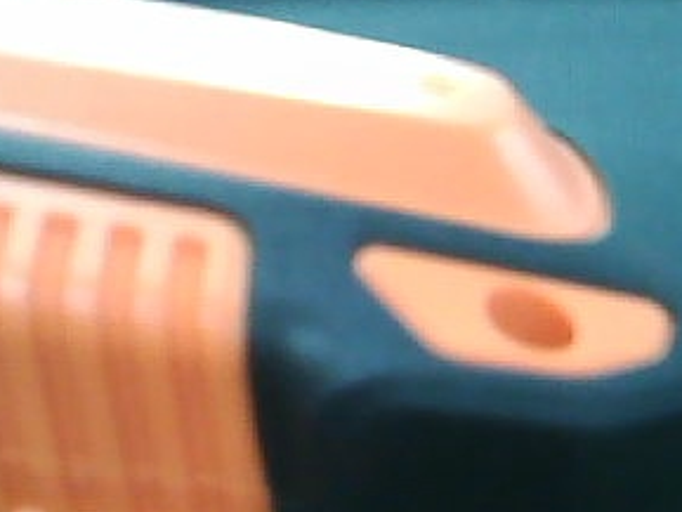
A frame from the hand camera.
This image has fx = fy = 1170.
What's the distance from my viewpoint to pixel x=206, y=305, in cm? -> It's roughly 6.7 centimetres from the lens.
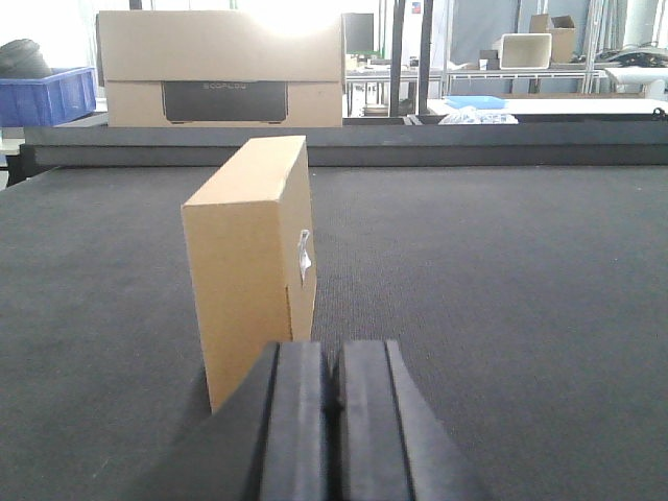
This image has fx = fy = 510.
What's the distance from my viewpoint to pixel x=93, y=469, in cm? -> It's roughly 30.2 centimetres from the lens.
